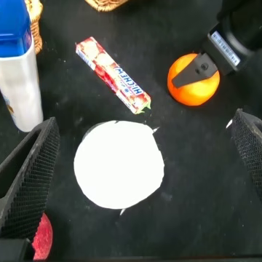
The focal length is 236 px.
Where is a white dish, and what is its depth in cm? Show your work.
Location: (118, 164)
Endpoints: (76, 178), (159, 150)
Apparent span = √((159 - 76)² + (178 - 150)²) = 88 px
Real span ≈ 10.3 cm
Distance from the camera = focal length × real span / apparent span = 236 × 10.3 / 88 = 27.6 cm
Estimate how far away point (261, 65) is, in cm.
44.0
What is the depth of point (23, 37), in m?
0.148
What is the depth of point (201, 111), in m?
0.365
